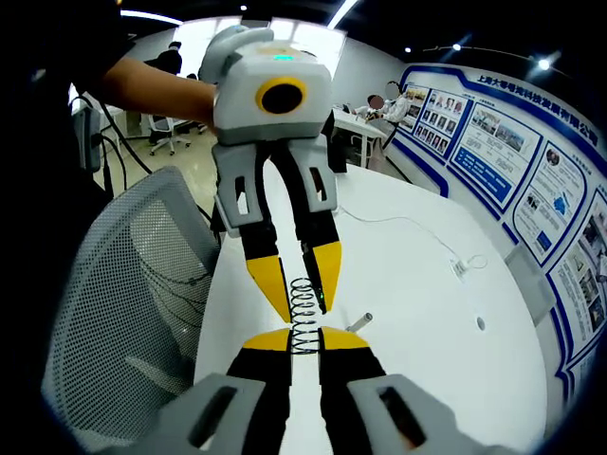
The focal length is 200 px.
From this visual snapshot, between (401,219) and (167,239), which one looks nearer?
(167,239)

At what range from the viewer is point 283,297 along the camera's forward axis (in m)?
0.12

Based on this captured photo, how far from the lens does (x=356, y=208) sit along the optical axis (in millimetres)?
532

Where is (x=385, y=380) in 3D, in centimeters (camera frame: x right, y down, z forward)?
(2.6, 4.9, 5.0)

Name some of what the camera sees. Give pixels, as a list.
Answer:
- spring (303, 316)

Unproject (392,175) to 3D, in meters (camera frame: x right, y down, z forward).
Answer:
(1.517, -1.052, 3.234)

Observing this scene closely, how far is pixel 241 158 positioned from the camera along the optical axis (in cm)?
12.6

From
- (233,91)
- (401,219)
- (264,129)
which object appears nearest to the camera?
(233,91)

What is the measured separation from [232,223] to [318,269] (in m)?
0.06

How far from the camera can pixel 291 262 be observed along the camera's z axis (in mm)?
342

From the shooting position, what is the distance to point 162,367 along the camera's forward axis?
0.17 meters

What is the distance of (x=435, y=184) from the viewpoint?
8.184 ft

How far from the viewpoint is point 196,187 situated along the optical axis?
5.491 ft

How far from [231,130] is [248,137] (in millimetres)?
16

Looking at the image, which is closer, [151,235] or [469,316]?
[151,235]

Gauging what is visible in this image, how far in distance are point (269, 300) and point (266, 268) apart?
2.1 centimetres

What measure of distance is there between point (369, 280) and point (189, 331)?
0.32m

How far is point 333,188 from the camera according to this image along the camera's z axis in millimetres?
138
